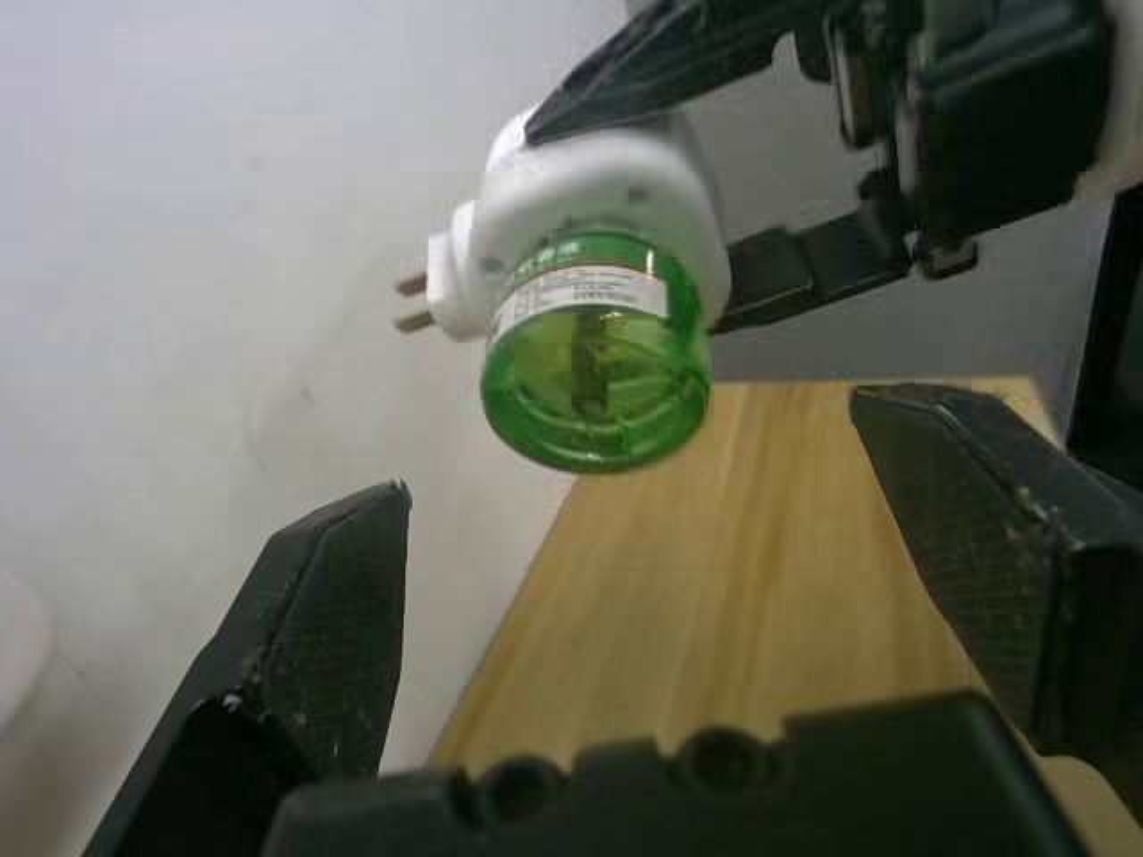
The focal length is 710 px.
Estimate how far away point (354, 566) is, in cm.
8.6
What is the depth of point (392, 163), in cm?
23.8
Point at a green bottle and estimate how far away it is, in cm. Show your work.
Position in the image: (600, 379)
Edges: (595, 232), (595, 472)
Size in pixels = 472 - 232 = 240 px
Actual size: about 4.5 cm
Depth = focal length * actual size / size in pixels = 710 * 4.5 / 240 = 13.3 cm
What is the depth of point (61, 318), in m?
0.139
